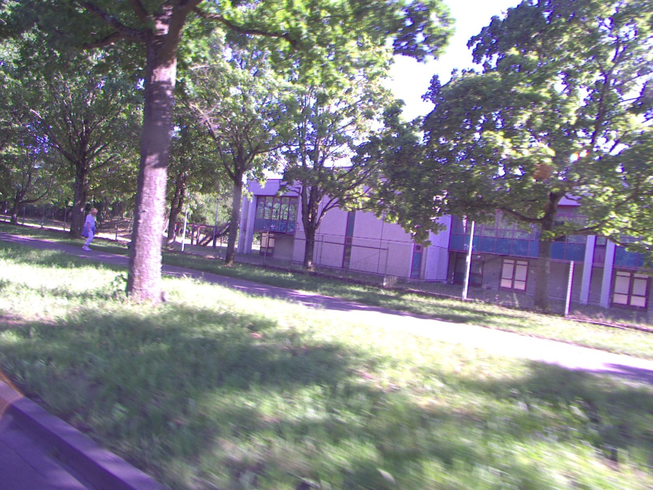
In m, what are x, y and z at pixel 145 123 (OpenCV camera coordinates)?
(-2.85, -1.83, 6.42)

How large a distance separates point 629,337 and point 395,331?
6.92m

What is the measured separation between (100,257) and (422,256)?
20598mm

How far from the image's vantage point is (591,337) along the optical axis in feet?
29.1

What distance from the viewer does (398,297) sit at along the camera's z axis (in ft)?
42.6

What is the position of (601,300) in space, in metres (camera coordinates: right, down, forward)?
(17.49, 3.43, 25.36)

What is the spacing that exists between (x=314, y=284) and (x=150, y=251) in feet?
23.7

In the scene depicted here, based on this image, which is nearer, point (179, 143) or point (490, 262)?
point (179, 143)

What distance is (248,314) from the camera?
682 cm

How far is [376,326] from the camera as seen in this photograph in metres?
7.07

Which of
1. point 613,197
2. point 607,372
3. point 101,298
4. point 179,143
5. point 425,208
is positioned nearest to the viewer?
point 607,372

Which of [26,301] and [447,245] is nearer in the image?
[26,301]

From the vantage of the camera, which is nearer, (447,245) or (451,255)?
(447,245)

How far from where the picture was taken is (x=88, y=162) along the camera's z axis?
26.6 metres

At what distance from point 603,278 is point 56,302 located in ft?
105

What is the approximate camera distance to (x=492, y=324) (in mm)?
8968

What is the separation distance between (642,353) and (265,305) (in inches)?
284

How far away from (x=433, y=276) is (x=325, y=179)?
15841mm

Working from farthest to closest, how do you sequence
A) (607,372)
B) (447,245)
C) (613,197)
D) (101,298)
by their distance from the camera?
(447,245), (613,197), (101,298), (607,372)

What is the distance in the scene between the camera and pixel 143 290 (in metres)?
6.38

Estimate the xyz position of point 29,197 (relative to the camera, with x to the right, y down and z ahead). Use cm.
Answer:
(-2700, -414, 3709)

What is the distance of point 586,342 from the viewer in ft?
25.8

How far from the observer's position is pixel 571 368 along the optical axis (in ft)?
19.0
